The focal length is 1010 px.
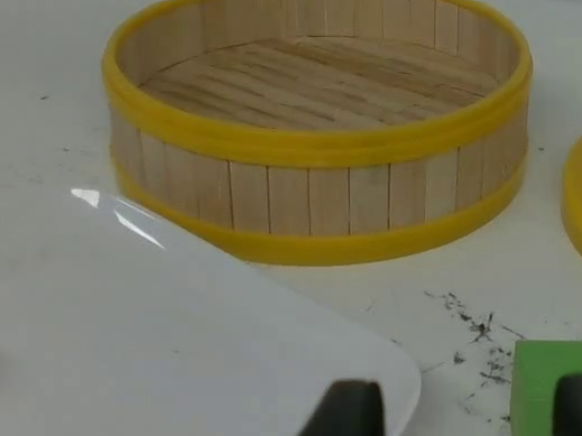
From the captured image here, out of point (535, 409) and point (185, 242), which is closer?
point (535, 409)

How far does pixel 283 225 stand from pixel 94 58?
27.2 cm

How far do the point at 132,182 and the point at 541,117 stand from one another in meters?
0.245

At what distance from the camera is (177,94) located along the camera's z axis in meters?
0.559

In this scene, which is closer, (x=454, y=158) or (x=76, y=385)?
(x=76, y=385)

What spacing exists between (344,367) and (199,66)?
0.836 ft

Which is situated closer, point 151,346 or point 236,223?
point 151,346

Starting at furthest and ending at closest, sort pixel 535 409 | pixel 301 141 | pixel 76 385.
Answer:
pixel 301 141 → pixel 76 385 → pixel 535 409

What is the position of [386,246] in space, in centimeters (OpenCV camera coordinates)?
(4.4, 1.3, 47.0)

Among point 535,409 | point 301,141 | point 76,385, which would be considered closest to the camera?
point 535,409

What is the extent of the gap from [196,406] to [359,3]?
313mm

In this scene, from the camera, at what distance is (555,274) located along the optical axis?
456 millimetres

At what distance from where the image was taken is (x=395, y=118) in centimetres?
53.5

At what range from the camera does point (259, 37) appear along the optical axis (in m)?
0.618

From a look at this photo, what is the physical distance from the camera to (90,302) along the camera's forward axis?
0.451 metres

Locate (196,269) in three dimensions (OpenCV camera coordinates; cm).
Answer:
(-4.0, 2.2, 45.0)

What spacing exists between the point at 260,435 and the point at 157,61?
26.3 centimetres

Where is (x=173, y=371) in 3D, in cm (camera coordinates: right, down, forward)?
(-4.5, 6.0, 40.9)

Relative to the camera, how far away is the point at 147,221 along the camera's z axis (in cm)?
47.0

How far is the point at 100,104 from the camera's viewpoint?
623 millimetres

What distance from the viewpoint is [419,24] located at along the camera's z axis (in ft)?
1.977

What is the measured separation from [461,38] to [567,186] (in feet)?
0.444

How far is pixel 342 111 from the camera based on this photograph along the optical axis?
542 mm
